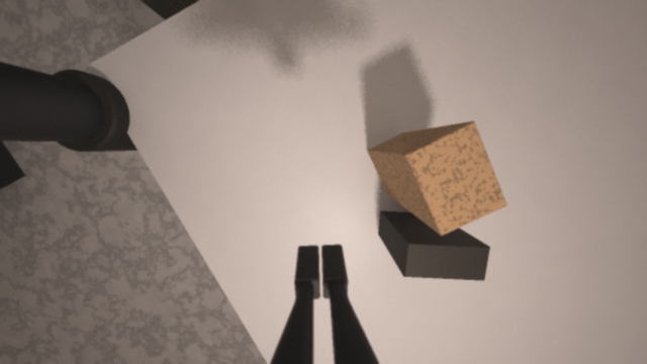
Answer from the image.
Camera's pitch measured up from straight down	9°
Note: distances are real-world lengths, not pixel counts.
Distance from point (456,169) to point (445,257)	89 millimetres
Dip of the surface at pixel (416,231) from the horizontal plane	90°
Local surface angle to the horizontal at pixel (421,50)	0°
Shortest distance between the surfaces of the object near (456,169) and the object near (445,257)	22 millimetres
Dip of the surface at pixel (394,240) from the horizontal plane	90°
